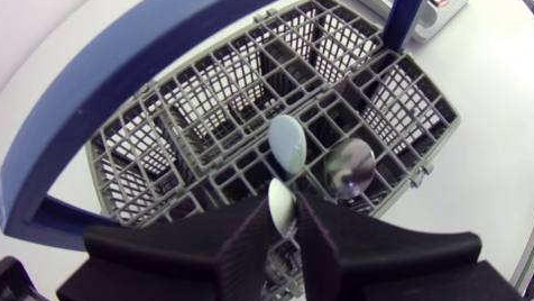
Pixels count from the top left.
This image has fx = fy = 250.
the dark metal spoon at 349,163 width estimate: 2.5 centimeters
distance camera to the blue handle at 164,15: 4.2 centimeters
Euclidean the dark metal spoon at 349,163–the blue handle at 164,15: 9.9 centimeters
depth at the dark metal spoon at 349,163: 11.6 centimeters
